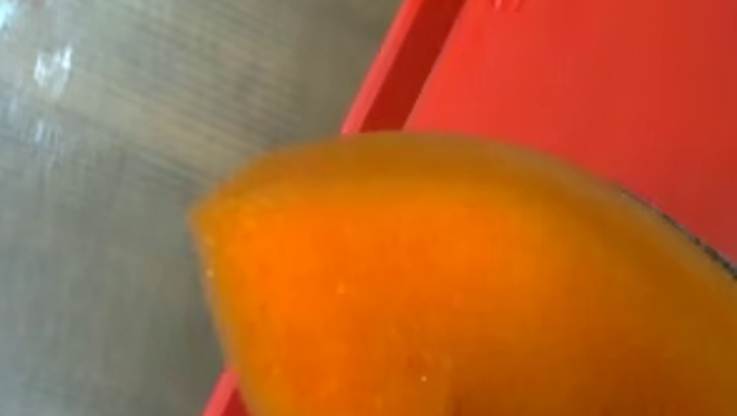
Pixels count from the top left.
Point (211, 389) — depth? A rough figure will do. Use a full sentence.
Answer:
From the lens, point (211, 389) is about 0.21 meters away.
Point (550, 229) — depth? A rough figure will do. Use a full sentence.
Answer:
From the lens, point (550, 229) is about 0.07 meters away.
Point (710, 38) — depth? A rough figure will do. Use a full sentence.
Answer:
From the lens, point (710, 38) is about 0.20 meters away.
